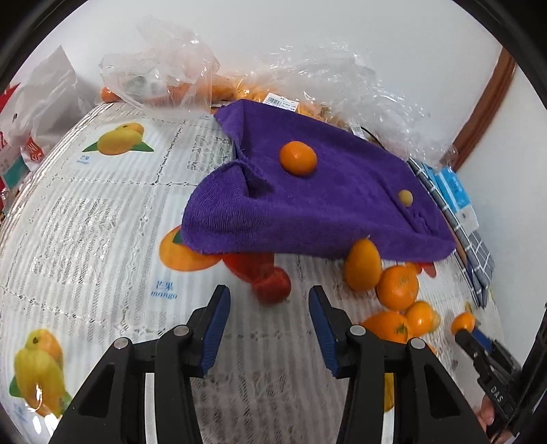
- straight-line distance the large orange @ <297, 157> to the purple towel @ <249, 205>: 105 mm
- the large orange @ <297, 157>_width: 41 mm
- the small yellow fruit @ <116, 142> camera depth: 169 mm
